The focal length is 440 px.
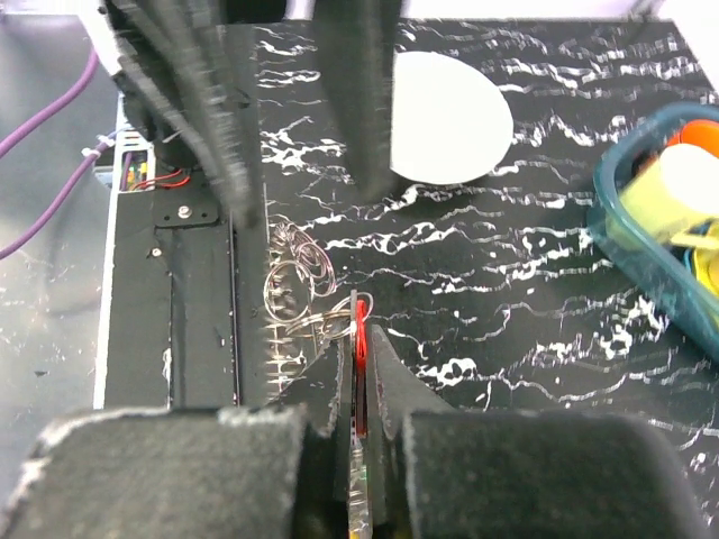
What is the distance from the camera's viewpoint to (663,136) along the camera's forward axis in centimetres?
52.8

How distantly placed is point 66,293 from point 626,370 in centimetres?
59.8

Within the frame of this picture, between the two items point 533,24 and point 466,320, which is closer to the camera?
point 466,320

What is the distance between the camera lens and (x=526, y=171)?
57.3cm

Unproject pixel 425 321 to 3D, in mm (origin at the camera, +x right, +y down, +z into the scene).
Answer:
(66, 51, 475)

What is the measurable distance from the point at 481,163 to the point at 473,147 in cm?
3.4

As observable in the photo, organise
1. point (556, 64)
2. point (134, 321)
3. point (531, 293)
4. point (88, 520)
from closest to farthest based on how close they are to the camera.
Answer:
point (88, 520)
point (134, 321)
point (531, 293)
point (556, 64)

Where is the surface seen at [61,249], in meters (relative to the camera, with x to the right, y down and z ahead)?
(-0.322, -0.026, 0.462)

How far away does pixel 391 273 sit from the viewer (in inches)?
19.44

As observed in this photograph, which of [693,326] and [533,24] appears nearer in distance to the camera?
[693,326]

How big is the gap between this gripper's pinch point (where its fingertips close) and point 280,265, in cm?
34.8

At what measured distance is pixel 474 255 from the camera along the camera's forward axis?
0.515 metres

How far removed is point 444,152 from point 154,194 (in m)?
0.348

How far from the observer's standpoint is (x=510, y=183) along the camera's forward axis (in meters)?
0.563

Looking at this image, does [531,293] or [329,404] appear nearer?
[329,404]

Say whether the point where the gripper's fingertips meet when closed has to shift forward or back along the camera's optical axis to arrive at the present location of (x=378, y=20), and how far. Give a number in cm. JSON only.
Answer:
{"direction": "back", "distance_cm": 3.6}

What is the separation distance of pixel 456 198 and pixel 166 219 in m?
0.340

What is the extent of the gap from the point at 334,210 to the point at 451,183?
138 mm

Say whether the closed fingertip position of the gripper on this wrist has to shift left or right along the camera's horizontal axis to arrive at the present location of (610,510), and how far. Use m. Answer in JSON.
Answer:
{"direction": "right", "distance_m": 0.019}

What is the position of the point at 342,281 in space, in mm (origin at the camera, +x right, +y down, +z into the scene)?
(-24, 8, 484)

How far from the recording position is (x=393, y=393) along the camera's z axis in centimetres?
8.7

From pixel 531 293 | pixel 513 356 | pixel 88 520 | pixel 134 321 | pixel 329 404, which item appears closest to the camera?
pixel 88 520

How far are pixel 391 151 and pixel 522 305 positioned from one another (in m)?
0.413

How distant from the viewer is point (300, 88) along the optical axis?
590 mm

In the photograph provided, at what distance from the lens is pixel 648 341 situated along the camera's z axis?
49.4 centimetres

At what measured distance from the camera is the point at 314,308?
1.537 feet

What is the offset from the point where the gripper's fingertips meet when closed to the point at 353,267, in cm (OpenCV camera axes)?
(-1.0, -2.7, 34.2)
